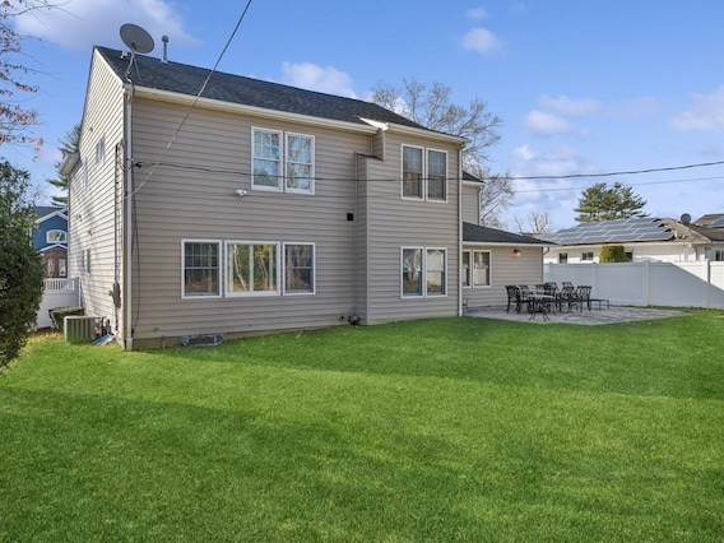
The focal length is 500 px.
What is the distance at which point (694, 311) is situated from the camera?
1699 cm

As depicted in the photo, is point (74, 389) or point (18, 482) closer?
point (18, 482)

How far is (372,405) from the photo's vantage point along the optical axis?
19.5 ft

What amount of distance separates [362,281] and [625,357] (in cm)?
662

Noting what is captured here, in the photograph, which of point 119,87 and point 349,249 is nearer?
point 119,87

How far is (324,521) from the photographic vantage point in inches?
129

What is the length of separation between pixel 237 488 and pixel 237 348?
6637 millimetres

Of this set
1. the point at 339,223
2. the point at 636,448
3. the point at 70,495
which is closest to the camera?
the point at 70,495

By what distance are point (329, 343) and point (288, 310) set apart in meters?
2.13

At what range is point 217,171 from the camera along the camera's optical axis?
37.3 feet

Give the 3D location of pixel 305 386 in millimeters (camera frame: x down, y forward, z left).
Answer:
(1612, 6955, 790)

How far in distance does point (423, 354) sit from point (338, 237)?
5029 mm

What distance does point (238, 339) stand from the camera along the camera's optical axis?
37.3 ft

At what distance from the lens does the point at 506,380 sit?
23.2 ft

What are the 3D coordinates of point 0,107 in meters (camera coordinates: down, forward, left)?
(-3.47, 10.73, 7.65)

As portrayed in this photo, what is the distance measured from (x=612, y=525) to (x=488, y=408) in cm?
262

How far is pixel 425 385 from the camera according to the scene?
6.87 metres

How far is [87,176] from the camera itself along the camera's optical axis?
14.8 m

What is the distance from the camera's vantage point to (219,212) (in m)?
11.3

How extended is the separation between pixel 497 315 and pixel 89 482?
1296cm

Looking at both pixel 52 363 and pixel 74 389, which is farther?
pixel 52 363

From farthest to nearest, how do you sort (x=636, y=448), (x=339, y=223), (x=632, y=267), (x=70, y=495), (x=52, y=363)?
(x=632, y=267) > (x=339, y=223) > (x=52, y=363) > (x=636, y=448) > (x=70, y=495)

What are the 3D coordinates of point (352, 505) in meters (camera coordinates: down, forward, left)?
(1.64, 3.49, 0.07)
